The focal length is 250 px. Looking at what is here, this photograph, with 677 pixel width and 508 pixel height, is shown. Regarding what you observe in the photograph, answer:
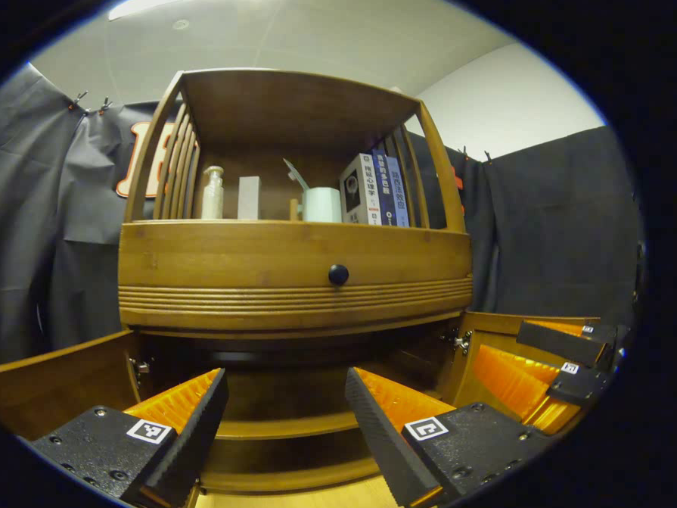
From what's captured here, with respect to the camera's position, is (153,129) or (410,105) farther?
(410,105)

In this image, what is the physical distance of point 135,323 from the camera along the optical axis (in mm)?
206

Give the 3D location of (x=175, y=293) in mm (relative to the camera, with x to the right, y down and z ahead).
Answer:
(-186, 52, 229)

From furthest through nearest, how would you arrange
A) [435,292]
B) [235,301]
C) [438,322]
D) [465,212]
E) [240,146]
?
[465,212]
[240,146]
[438,322]
[435,292]
[235,301]

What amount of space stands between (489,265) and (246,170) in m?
1.03

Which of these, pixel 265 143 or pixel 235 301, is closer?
pixel 235 301

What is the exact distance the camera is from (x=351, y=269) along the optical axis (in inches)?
12.25

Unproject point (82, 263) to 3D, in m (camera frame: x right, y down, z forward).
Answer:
(-0.672, 0.025, 0.373)

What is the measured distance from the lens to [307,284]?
0.948 feet

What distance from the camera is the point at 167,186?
38.2cm

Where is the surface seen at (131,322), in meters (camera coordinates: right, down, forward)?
(-0.245, 0.096, 0.203)

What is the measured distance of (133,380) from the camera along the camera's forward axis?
182 millimetres

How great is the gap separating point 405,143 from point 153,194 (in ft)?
2.44

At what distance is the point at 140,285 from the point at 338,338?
552 millimetres

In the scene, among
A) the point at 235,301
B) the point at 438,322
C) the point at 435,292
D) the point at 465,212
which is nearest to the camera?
the point at 235,301

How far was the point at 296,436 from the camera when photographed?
0.932 feet

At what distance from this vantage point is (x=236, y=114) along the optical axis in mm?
490

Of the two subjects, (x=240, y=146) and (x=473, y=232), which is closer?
(x=240, y=146)

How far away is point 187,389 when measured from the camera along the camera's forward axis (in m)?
0.09

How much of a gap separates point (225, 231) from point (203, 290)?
0.08 m

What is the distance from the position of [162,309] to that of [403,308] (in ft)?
1.05

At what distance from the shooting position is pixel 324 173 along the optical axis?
0.71 m

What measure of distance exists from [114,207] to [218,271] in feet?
1.87
